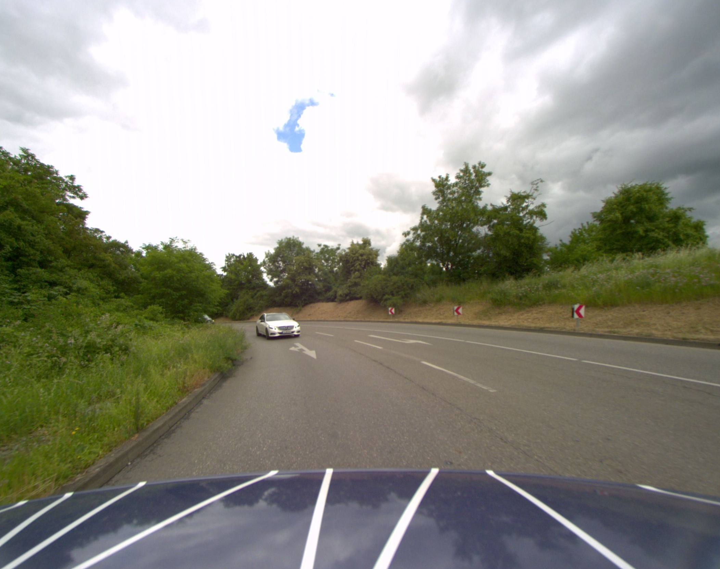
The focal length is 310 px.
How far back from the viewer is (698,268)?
43.2 ft

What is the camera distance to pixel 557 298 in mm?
16651

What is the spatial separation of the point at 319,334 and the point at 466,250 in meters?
14.7

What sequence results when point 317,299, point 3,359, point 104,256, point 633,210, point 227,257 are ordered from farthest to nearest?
point 227,257, point 317,299, point 633,210, point 104,256, point 3,359

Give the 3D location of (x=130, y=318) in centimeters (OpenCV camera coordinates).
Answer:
(-1027, 148, 1284)

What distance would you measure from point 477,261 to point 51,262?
26.3 metres

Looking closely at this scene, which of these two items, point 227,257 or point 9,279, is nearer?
point 9,279

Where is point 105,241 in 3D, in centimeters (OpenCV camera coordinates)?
(-1336, -227, 1534)

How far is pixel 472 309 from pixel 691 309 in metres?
10.3

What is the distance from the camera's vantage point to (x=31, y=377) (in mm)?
4767

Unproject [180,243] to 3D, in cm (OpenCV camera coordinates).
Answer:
(-1200, -274, 1992)

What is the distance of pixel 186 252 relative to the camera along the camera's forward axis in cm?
1653

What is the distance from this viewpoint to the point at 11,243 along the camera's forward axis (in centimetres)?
1022

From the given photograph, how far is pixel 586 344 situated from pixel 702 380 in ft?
15.1

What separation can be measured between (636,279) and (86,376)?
19.2 metres

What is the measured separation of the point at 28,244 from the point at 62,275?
5.04ft

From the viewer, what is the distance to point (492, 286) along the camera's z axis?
21.7 m

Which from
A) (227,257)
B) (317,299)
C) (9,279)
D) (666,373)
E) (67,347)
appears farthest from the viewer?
(227,257)

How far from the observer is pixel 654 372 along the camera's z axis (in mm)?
6748

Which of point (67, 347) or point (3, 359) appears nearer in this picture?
point (3, 359)

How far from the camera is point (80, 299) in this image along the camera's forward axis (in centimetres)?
1128

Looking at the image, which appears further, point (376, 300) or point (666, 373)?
point (376, 300)

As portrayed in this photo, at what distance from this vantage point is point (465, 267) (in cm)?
2846
